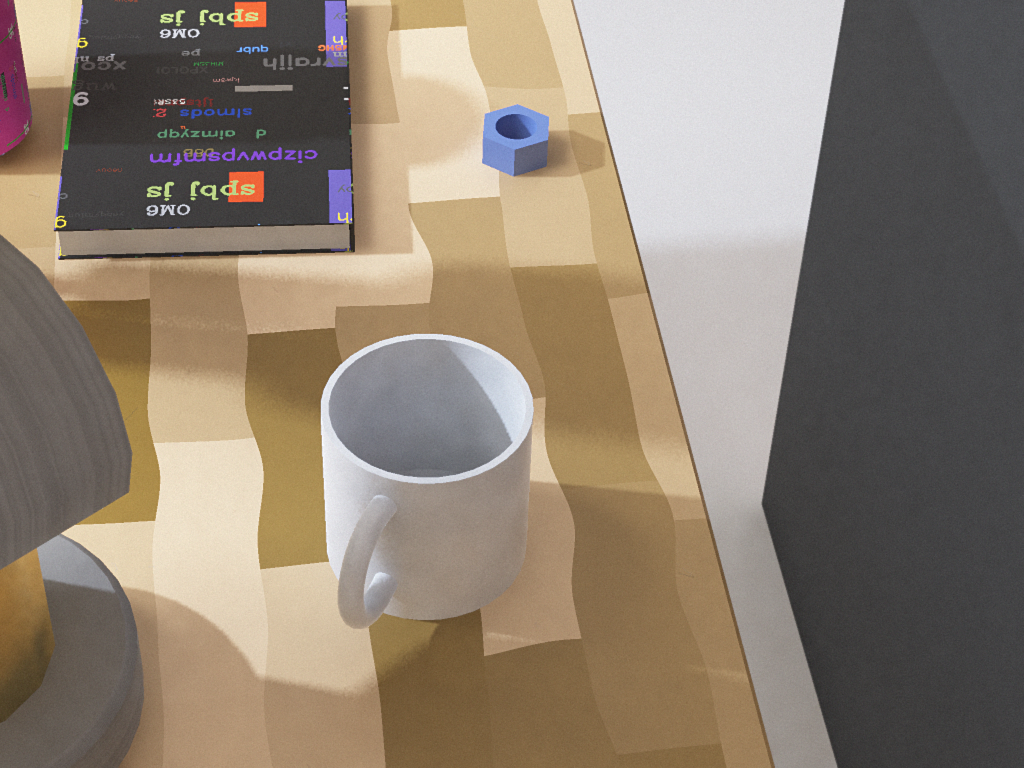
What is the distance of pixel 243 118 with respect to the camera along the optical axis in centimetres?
104.1

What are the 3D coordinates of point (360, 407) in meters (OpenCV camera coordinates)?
(-0.061, 0.009, 0.852)

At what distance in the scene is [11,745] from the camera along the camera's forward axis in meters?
0.749

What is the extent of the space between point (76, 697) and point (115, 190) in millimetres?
312

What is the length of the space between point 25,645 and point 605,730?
218 mm

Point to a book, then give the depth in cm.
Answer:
[208,130], 103.3 cm

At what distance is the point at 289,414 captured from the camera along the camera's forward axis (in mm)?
921

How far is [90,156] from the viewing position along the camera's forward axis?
1016mm

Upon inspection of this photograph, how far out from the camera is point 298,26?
109.9 centimetres

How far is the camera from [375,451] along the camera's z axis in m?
0.876

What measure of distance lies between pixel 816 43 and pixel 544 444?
1.724 m

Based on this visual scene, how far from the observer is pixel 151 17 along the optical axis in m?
1.100

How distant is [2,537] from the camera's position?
0.683 meters

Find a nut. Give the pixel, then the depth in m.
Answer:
(515, 140), 1.037 m

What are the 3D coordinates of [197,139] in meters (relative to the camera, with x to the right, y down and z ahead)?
(-0.153, -0.119, 1.028)

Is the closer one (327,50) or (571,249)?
(571,249)

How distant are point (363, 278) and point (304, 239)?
3.5 cm

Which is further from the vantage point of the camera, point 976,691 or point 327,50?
point 976,691

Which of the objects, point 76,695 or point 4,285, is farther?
point 76,695
